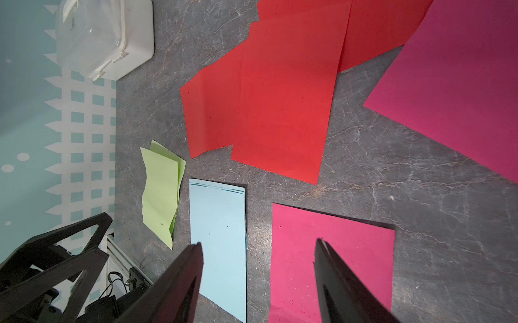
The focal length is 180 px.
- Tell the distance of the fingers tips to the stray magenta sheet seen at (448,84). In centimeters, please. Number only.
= 22.4
